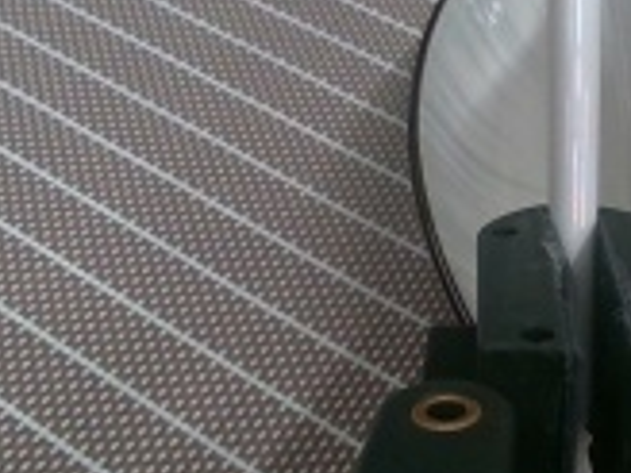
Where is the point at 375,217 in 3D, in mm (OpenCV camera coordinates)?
(12, -4, 166)

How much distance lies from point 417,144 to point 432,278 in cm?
3.5

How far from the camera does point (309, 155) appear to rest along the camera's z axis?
6.97 inches

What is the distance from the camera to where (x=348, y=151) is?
17.6 centimetres

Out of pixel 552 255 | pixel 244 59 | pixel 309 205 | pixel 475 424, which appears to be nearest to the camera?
pixel 475 424

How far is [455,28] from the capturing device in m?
0.152

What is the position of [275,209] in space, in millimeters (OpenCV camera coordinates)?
(-7, -5, 170)

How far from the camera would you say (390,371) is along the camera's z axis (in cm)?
14.7

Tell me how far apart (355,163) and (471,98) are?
0.106 feet

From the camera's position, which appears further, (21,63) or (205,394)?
(21,63)

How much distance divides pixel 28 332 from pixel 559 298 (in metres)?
0.106

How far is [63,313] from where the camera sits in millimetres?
161

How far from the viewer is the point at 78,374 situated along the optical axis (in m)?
0.153

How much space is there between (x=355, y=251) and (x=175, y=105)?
2.14 inches

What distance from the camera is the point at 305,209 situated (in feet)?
0.554

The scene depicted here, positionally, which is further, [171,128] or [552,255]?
[171,128]

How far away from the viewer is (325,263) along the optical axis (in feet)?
0.529

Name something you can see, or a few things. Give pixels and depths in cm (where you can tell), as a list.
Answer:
- white plate (467, 155): 14.5 cm
- white chopstick (567, 5)
- striped placemat (63, 140): 18.5 cm
